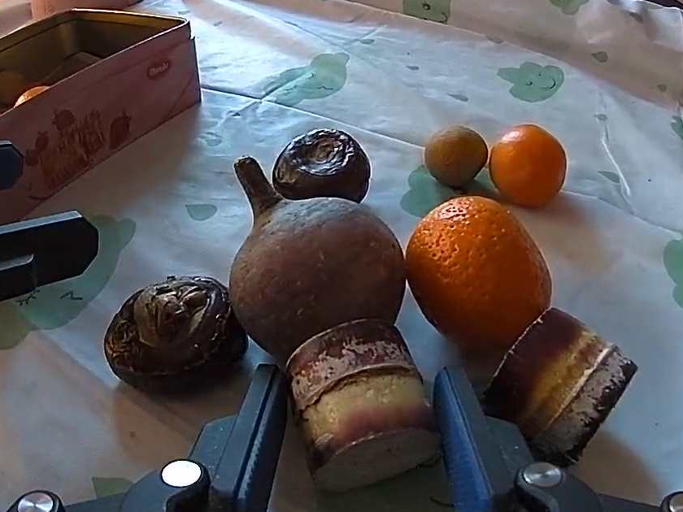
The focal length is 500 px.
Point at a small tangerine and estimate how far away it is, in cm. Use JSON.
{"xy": [527, 165], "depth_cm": 19.2}
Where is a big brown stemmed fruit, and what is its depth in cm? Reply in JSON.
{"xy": [315, 276], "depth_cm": 11.7}
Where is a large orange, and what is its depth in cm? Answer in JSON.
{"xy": [476, 271], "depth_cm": 12.8}
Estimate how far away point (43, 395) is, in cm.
12.7
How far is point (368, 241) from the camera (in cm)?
12.4
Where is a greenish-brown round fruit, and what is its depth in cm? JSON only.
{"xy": [456, 154], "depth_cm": 20.3}
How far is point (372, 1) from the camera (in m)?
0.403
